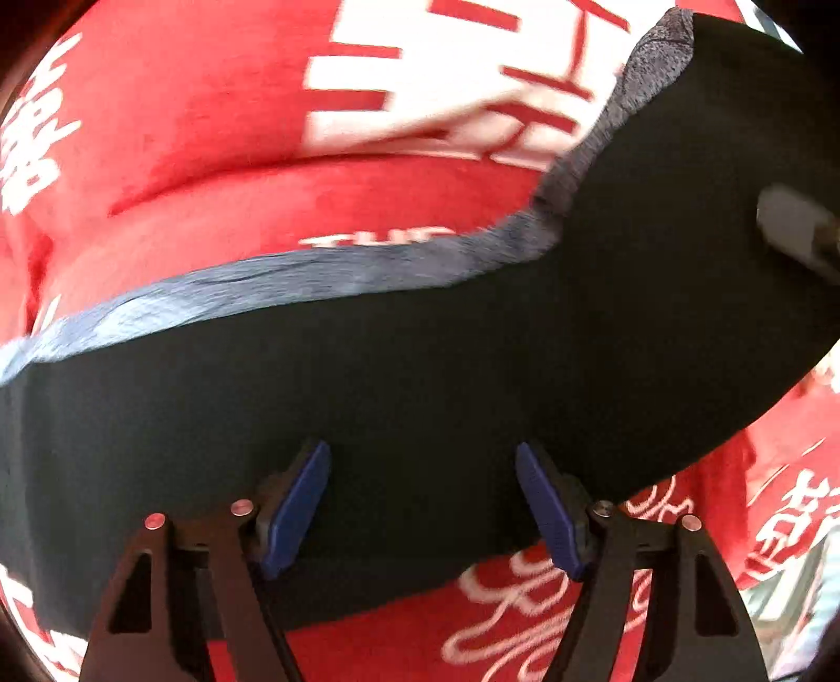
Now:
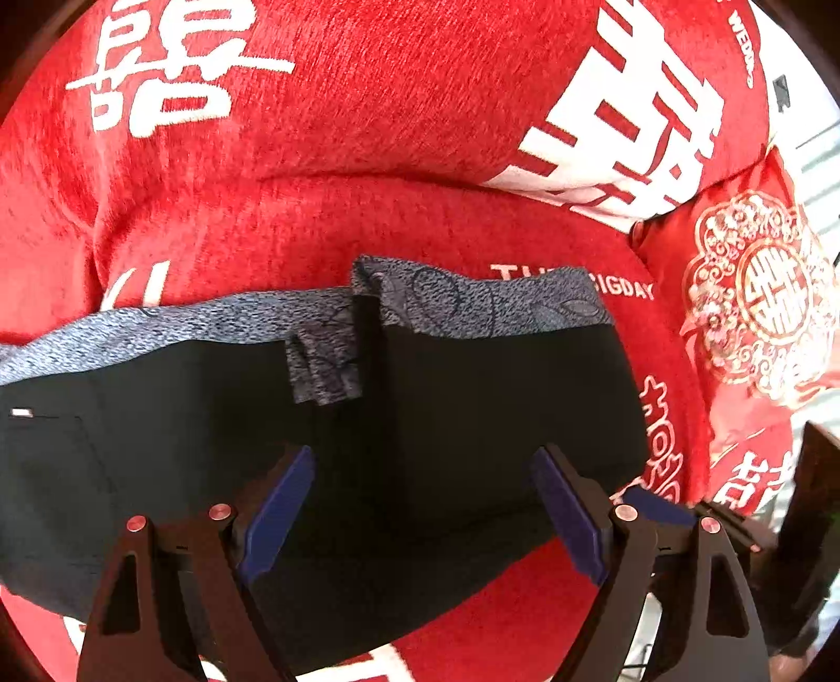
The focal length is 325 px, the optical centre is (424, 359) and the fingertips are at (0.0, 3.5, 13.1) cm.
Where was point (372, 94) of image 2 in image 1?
[127, 115]
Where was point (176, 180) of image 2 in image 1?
[59, 231]
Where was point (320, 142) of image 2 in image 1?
[118, 171]
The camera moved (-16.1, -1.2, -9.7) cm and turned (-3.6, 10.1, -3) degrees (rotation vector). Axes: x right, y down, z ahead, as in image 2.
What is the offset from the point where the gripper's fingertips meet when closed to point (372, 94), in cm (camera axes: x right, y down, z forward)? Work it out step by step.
Match in image 1: (127, 115)
Lens distortion: too large to triangulate
Estimated depth ≈ 14.3 cm
Right of the camera ≈ -3.1 cm
Down from the camera ≈ -15.7 cm
Offset = (right, down, depth) - fingertips = (-3.1, -15.7, 14.3) - (0.0, 3.5, 13.1) = (-3.1, -19.2, 1.2) cm
Would the fingertips close on that exact spot? no
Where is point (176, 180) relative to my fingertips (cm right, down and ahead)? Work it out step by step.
Match in image 1: (59, 231)
Lens distortion: too large to triangulate
Estimated depth ≈ 15.2 cm
Right of the camera ≈ -17.5 cm
Down from the camera ≈ -12.6 cm
Offset = (right, down, depth) - fingertips = (-17.5, -12.6, 15.2) - (0.0, 3.5, 13.1) = (-17.5, -16.1, 2.1) cm
Would the fingertips close on that exact spot? no
